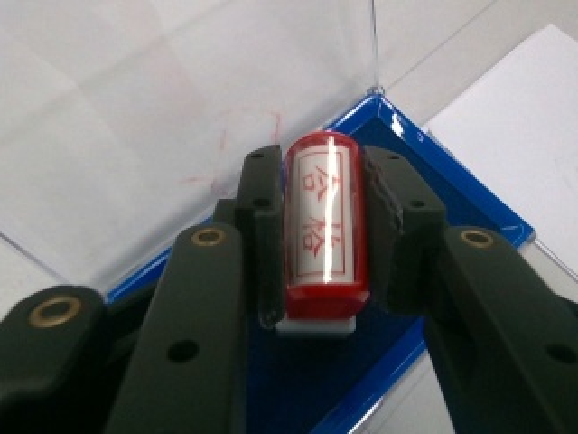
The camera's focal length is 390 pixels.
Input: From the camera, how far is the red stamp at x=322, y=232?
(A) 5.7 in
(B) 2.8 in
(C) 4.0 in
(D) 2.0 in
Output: C
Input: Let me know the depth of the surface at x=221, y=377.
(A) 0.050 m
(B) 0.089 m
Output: A
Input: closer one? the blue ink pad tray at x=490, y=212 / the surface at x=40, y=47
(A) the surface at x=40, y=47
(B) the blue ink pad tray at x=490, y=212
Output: B
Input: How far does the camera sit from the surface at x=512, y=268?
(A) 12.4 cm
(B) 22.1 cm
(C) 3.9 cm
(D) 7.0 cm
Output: D
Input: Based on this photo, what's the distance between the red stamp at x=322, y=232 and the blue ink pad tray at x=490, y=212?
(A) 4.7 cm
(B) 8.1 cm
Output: B
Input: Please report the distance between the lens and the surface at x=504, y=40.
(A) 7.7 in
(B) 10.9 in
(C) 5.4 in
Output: A
